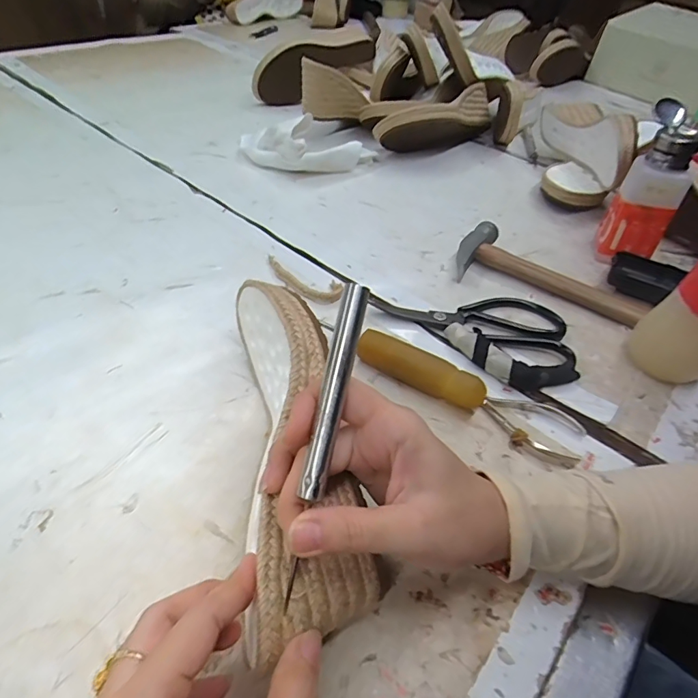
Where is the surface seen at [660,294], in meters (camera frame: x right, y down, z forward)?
(0.322, -0.057, 0.479)

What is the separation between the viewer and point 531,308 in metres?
0.453

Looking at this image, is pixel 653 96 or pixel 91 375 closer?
pixel 91 375

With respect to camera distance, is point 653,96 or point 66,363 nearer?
point 66,363

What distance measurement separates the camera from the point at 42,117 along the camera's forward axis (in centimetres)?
67.1

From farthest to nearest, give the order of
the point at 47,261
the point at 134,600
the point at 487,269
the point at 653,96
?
the point at 653,96 → the point at 487,269 → the point at 47,261 → the point at 134,600

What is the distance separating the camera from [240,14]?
45.16 inches

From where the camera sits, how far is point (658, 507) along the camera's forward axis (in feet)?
0.843

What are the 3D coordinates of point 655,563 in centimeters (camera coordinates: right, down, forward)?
(16.3, 11.4, 24.5)

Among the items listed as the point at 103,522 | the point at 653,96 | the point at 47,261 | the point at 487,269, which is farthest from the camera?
the point at 653,96

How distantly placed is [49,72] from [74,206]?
0.491m

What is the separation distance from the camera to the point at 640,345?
0.408 meters

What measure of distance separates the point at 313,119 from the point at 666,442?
57.7 cm

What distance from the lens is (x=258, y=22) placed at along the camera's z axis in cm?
117.8

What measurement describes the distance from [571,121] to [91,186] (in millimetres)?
633

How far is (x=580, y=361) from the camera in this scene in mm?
409

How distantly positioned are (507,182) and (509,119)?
0.104 meters

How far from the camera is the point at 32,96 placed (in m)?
0.710

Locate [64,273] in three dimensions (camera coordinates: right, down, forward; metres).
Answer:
(-0.260, -0.069, 0.422)

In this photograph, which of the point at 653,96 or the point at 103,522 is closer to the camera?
the point at 103,522

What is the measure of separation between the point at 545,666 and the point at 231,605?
0.557 ft

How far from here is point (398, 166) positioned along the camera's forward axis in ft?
2.167

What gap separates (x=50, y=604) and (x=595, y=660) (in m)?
0.297
